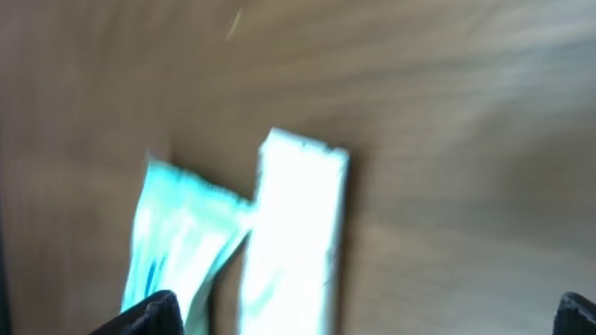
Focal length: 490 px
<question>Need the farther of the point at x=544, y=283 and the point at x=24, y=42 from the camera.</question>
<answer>the point at x=24, y=42</answer>
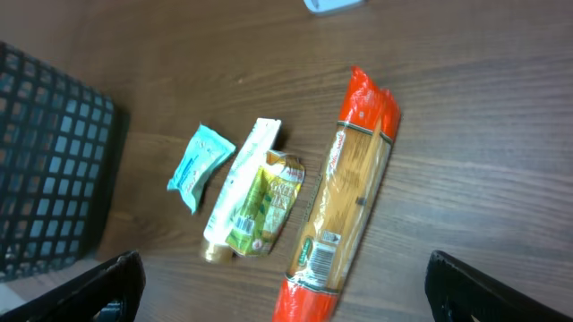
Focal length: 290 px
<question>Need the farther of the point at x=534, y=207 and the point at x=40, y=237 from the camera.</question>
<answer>the point at x=40, y=237</answer>
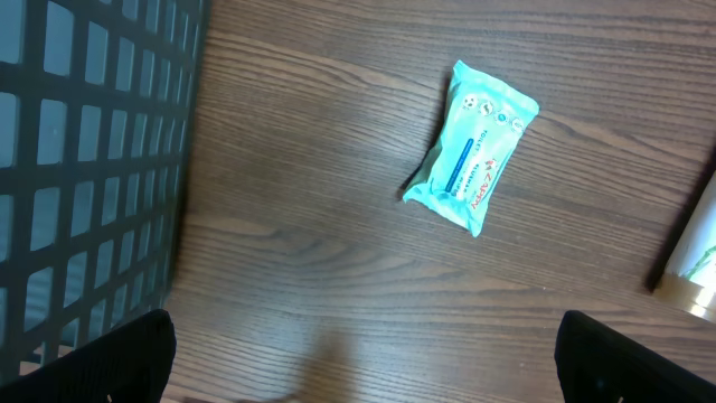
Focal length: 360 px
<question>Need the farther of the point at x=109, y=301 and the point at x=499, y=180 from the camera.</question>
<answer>the point at x=499, y=180</answer>
